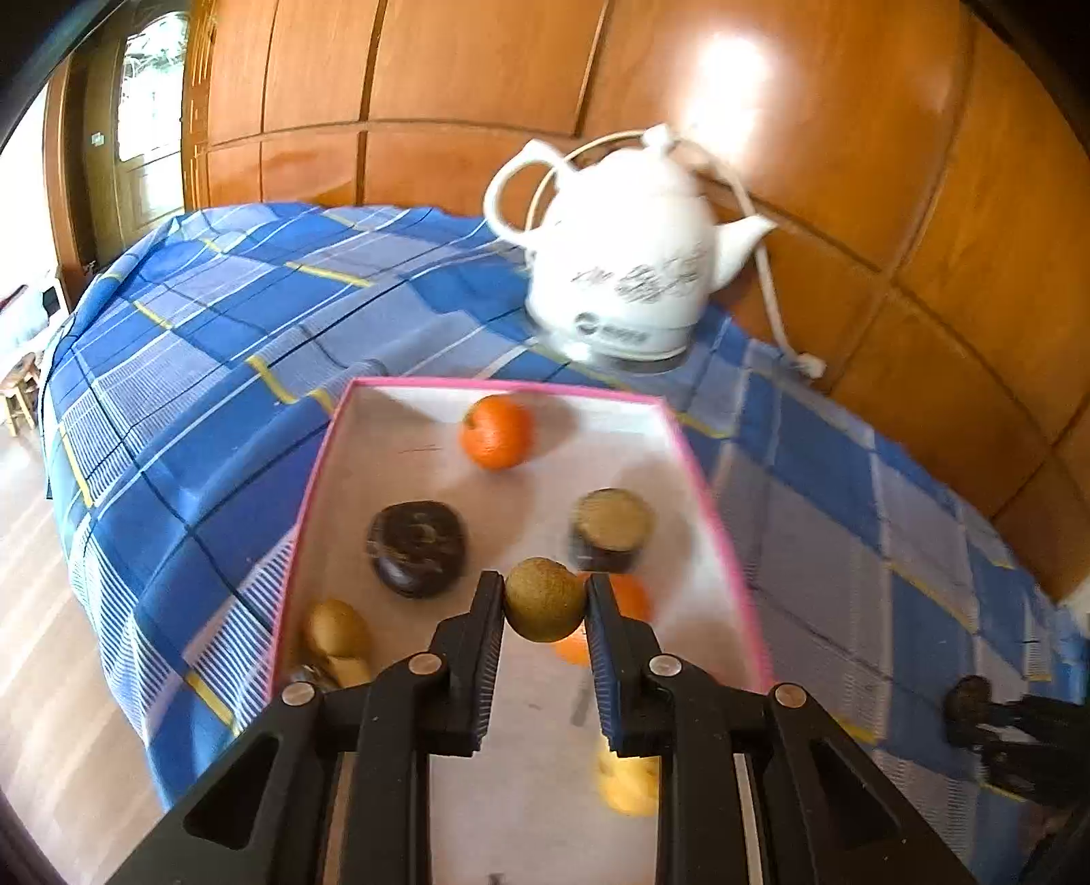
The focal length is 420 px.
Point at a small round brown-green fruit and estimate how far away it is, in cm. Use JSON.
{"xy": [545, 599], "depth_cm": 10.1}
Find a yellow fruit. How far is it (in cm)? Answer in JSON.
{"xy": [627, 783], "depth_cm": 10.9}
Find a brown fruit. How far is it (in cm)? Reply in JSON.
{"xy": [336, 630], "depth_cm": 12.9}
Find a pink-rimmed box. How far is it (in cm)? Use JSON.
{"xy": [708, 504], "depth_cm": 19.9}
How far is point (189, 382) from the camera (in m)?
0.23
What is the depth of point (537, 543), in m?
0.20
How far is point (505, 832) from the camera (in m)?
0.11
